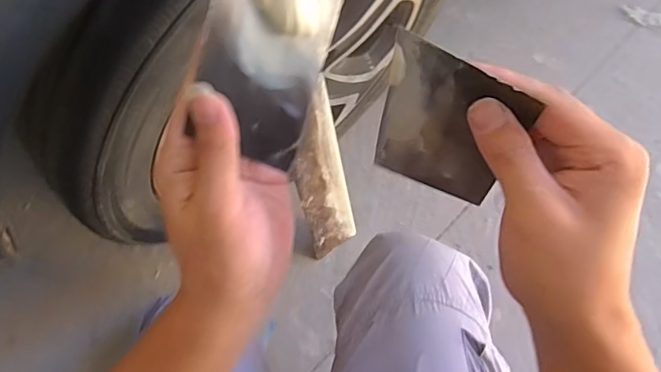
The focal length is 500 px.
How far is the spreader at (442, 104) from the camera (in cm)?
28.5
